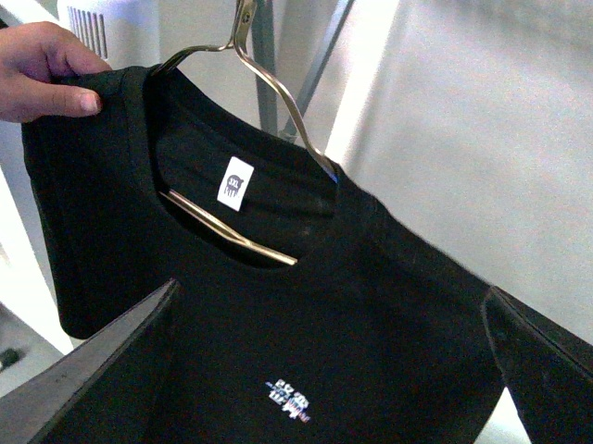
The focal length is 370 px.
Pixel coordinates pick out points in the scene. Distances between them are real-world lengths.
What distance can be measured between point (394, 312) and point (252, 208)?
0.11 metres

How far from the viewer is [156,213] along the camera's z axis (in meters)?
0.29

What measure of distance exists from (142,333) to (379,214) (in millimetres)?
141

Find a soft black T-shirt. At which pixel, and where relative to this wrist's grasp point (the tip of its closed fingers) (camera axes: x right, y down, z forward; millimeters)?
[372, 334], offset (38, 50, 132)

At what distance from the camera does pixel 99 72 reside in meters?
0.27

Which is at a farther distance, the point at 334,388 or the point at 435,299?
the point at 334,388

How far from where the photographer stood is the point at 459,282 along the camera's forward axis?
7.57 inches

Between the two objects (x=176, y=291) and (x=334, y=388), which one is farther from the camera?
(x=334, y=388)

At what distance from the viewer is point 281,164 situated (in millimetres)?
236

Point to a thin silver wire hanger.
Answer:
(267, 251)

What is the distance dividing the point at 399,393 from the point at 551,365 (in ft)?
0.61

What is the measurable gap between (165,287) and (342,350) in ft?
0.63

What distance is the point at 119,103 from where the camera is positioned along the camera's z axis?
25.9 centimetres

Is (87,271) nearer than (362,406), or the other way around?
(362,406)

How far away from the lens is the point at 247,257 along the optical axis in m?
0.26

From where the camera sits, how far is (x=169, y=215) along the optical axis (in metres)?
0.28

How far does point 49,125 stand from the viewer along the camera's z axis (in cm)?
30.6

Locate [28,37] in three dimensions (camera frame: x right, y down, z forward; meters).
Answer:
(-0.191, -0.135, 0.261)

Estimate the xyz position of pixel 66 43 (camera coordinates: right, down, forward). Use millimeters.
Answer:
(-170, -136, 270)
